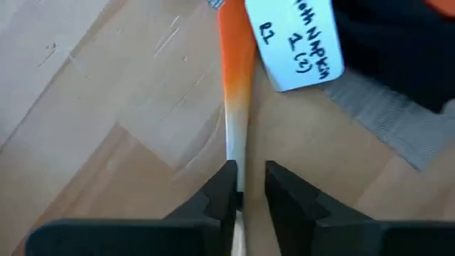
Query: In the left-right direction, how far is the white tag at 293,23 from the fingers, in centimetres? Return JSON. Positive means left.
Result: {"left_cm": -1.8}
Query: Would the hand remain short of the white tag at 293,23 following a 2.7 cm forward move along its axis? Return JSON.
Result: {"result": false}
